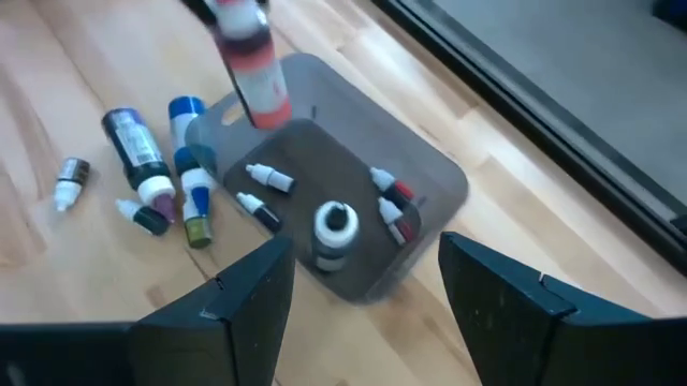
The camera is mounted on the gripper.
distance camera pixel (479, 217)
It's about 35.3cm away.

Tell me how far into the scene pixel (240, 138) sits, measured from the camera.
About 33.2cm.

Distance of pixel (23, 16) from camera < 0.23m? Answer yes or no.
no

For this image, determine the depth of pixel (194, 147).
The depth is 30.9cm.

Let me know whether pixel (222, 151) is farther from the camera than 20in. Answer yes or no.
no

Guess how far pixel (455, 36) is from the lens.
It's roughly 44.6cm from the lens.

